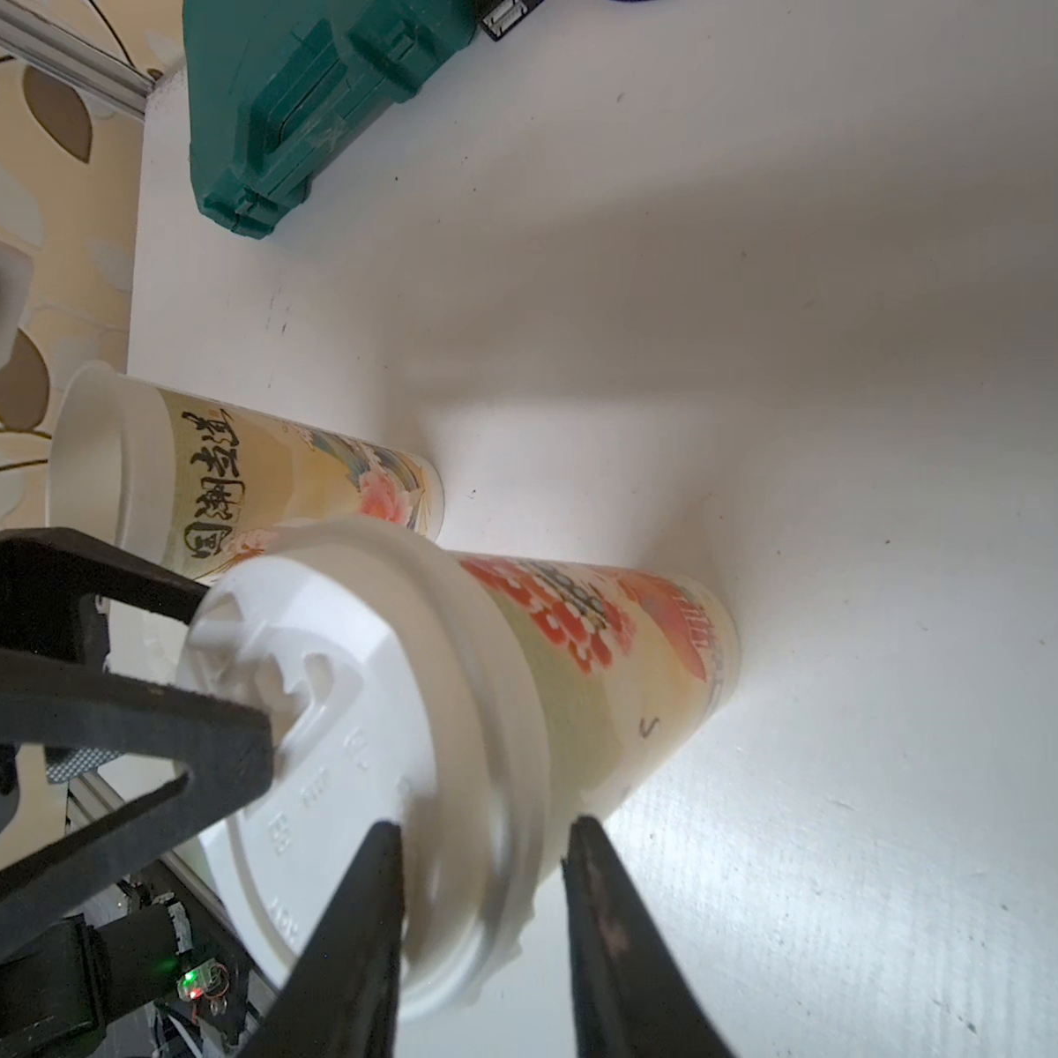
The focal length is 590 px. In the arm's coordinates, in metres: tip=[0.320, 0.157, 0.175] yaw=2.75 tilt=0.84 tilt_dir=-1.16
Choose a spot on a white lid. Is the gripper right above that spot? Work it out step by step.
White lid: pixel (352, 633)
Where the gripper would land: (491, 848)
Error right in the image ≈ -0.026 m
Error up in the image ≈ 0.031 m
Image right, in the arm's axes = (cos(yaw), sin(yaw)) = (cos(2.75), sin(2.75)) = (-0.924, 0.382)
Image up, in the arm's axes = (-sin(yaw), cos(yaw)) = (-0.382, -0.924)
Move = error right × image right + error up × image up = -0.026 × (-0.924, 0.382) + 0.031 × (-0.382, -0.924) = (0.012, -0.039) m
New position = tip + move = (0.320, 0.157) + (0.012, -0.039) = (0.332, 0.118) m
Distance to move = √(0.012² + (-0.039)²) = 0.041 m
Lined up (within 0.02 m)? 0.041 ≥ 0.02, so no
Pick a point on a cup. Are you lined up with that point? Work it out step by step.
Cup: pixel (175, 472)
Where the gripper would land: (491, 848)
Error right in the image ≈ -0.160 m
Error up in the image ≈ 0.075 m
Image right, in the arm's axes = (cos(yaw), sin(yaw)) = (cos(2.75), sin(2.75)) = (-0.924, 0.382)
Image up, in the arm's axes = (-sin(yaw), cos(yaw)) = (-0.382, -0.924)
Move = error right × image right + error up × image up = -0.160 × (-0.924, 0.382) + 0.075 × (-0.382, -0.924) = (0.119, -0.130) m
New position = tip + move = (0.320, 0.157) + (0.119, -0.130) = (0.439, 0.027) m
Distance to move = √(0.119² + (-0.130)²) = 0.176 m
Lined up (within 0.02 m)? 0.176 ≥ 0.02, so no
